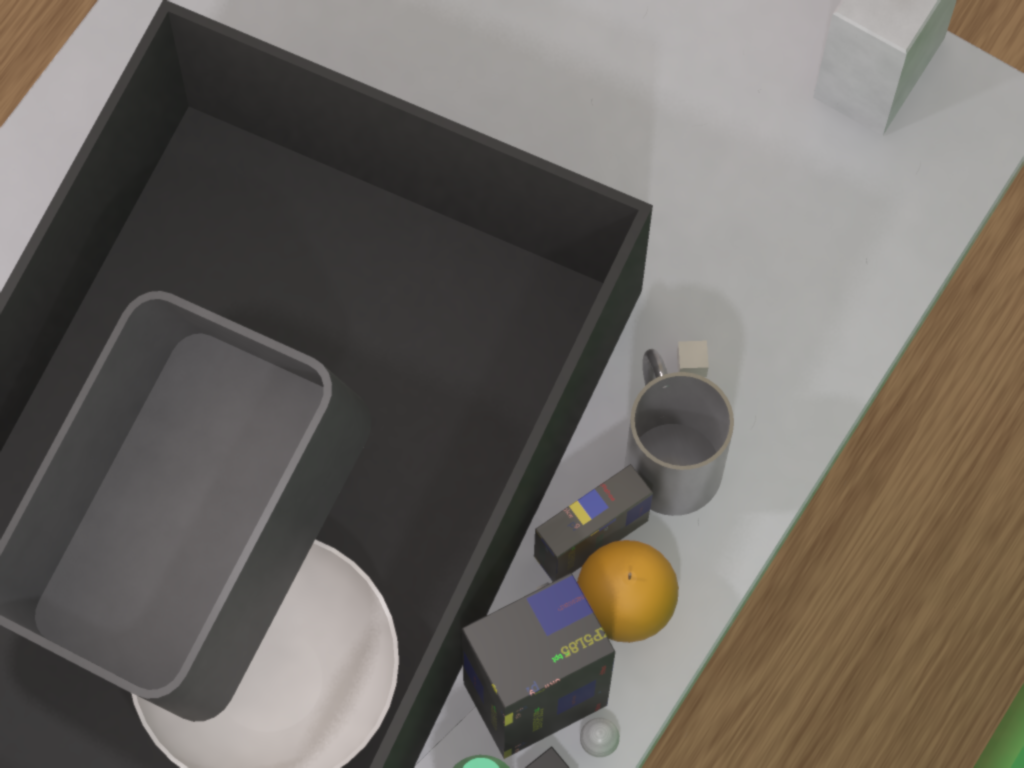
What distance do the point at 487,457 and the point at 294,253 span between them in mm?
227

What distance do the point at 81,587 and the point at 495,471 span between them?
327 millimetres

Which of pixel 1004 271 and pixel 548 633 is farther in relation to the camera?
pixel 1004 271

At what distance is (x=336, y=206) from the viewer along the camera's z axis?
2405 mm

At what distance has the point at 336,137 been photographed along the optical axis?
235.5 cm

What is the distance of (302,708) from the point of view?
2.263 metres

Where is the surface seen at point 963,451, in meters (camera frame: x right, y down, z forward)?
(0.459, 0.069, 3.102)

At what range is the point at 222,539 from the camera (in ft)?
7.280

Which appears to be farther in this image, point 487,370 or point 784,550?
point 784,550

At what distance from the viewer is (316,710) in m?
2.261

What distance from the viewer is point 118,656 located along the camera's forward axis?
2216 millimetres

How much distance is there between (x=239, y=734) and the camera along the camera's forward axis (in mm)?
2254

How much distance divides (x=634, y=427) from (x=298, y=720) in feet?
1.087

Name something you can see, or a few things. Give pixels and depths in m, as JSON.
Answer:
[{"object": "box", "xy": [537, 665], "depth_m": 2.118}]

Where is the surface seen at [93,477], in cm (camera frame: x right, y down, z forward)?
(-30.9, 6.9, 224.8)

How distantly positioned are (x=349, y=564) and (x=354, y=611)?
0.141ft

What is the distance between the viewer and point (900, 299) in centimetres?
238.5
